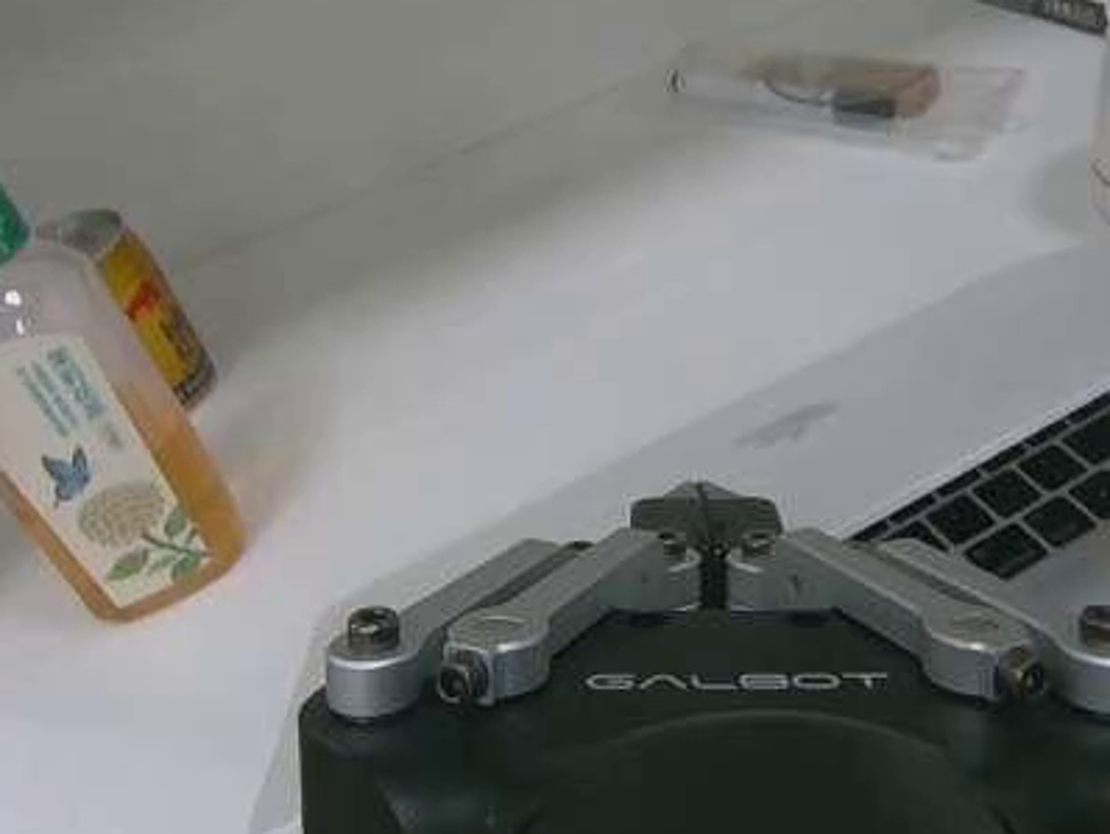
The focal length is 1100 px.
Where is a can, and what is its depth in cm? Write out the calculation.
Pixel: (174, 330)
Edge pixels: (72, 214), (214, 384)
Size in the image = √((214 − 72)² + (384 − 214)²) = 222 px
Real size ≈ 10.0 cm
Depth = focal length × real size ÷ size in the image = 1100 × 10.0 ÷ 222 = 49.5 cm
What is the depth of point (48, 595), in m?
0.429
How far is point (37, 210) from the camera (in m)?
0.579
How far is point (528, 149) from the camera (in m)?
0.655
